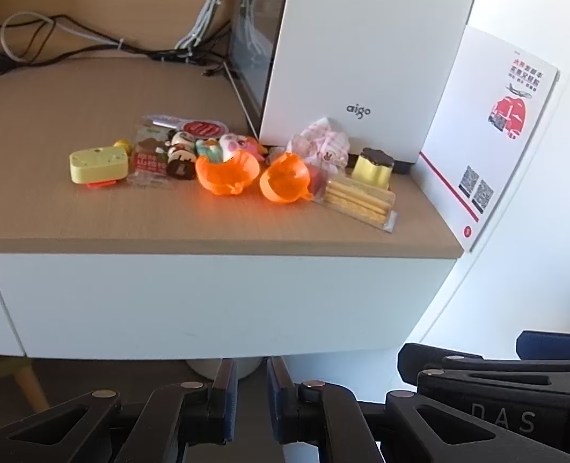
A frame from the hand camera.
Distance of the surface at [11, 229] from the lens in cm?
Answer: 28.1 cm
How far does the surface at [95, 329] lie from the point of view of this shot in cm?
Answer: 36.3 cm
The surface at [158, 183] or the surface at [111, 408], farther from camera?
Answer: the surface at [158, 183]
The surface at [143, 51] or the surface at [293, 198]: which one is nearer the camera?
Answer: the surface at [293, 198]
